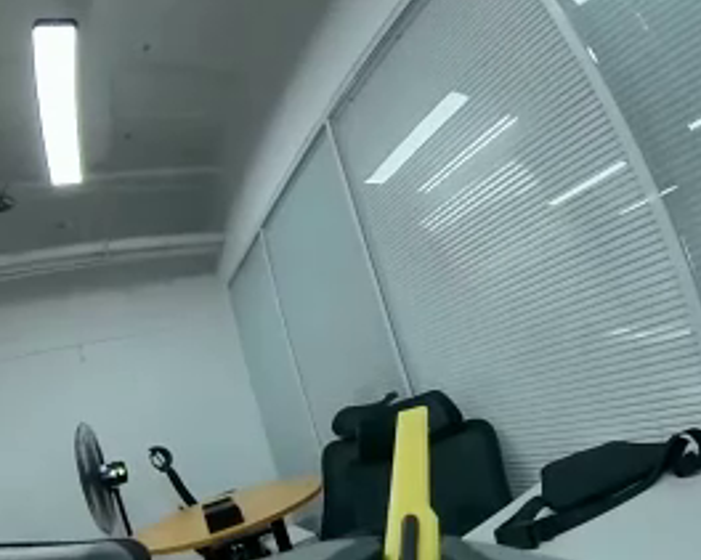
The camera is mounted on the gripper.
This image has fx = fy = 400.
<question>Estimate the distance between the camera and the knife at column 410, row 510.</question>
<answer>0.11 meters</answer>
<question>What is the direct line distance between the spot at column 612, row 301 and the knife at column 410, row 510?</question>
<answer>0.95 meters</answer>
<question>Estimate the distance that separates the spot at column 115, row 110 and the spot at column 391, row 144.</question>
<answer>2.47 meters</answer>
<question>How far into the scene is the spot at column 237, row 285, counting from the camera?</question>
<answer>3.35 meters</answer>
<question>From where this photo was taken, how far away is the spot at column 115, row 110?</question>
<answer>2.84 meters</answer>
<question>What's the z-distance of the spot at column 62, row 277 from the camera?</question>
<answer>3.21 meters</answer>
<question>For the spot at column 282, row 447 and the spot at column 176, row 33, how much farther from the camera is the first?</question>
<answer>0.44 meters</answer>
